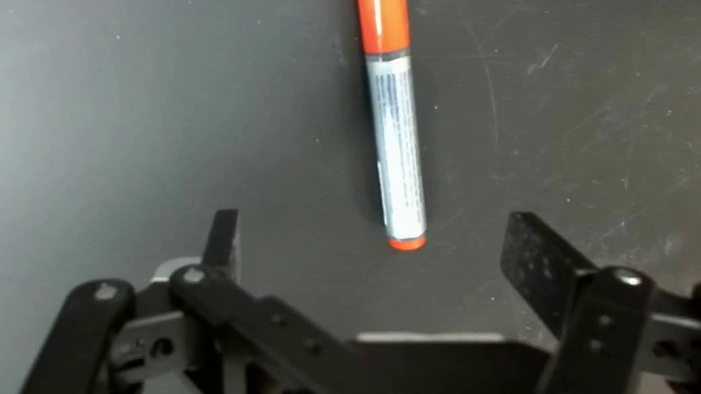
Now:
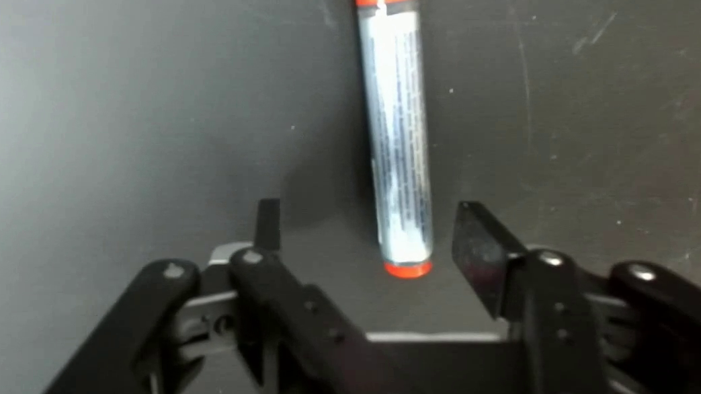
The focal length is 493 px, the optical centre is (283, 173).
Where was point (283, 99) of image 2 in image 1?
[309, 119]
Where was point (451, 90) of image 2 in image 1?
[435, 107]
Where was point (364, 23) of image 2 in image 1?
[370, 65]
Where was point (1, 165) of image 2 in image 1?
[98, 179]
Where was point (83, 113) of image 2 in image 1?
[160, 138]
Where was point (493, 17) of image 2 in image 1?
[466, 51]
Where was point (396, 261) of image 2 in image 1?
[398, 237]
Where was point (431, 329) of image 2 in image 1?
[426, 289]
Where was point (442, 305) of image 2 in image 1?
[434, 270]
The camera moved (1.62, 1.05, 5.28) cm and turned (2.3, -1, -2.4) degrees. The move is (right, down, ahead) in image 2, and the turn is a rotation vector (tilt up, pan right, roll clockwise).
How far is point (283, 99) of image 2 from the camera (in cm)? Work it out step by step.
In image 1: (309, 119)
Lens distortion: small
Corrected for the turn = (309, 119) rotated by (-2.3, 1, 2.4) degrees = (319, 140)
Shift in y = 140 - 99 = 41 px
Pixels from centre = 140 - 173 = -33 px
Depth = (focal length · move down - pixels from centre · move ahead) / shift = (493 · 1.05 - (-33) · 5.28) / 41 = (517.65 - (-174.24)) / 41 = 691.89 / 41 = 16.9 cm
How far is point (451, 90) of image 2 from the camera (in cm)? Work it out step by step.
In image 1: (435, 107)
Lens distortion: small
Corrected for the turn = (435, 107) rotated by (-2.3, 1, 2.4) degrees = (446, 133)
Shift in y = 133 - 90 = 43 px
Pixels from centre = 133 - 173 = -40 px
Depth = (focal length · move down - pixels from centre · move ahead) / shift = (493 · 1.05 - (-40) · 5.28) / 43 = (517.65 - (-211.2)) / 43 = 728.85 / 43 = 16.9 cm
